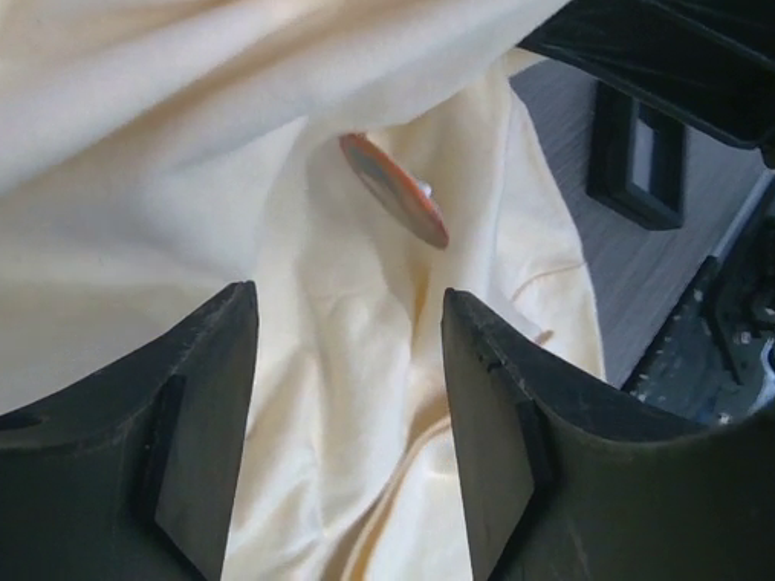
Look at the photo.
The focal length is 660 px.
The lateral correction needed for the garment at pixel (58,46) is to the left.
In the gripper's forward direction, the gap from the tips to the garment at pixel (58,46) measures 41 millimeters.
